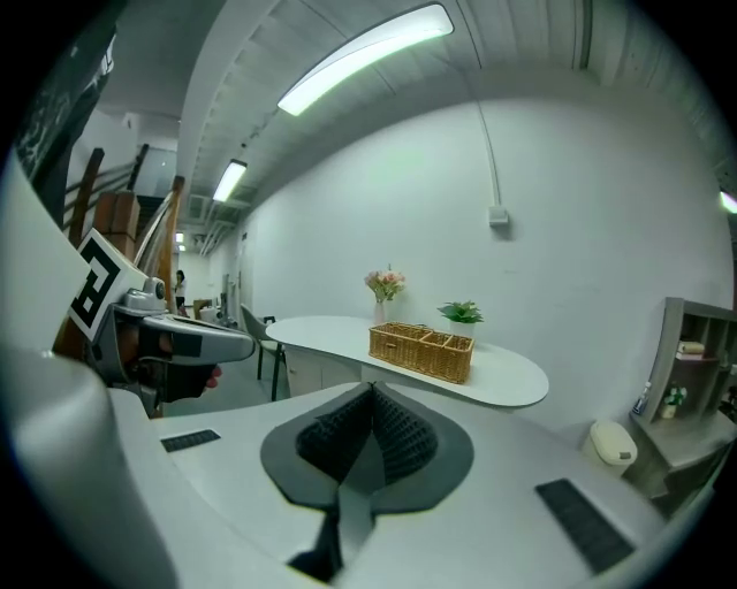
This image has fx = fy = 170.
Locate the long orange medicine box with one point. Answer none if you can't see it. none
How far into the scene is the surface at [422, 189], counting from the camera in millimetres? Depth: 940 mm.
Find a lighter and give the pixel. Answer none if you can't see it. none
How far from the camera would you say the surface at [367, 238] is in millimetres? It's about 1184 mm away.
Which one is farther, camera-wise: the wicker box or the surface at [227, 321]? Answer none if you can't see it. The surface at [227, 321] is farther.
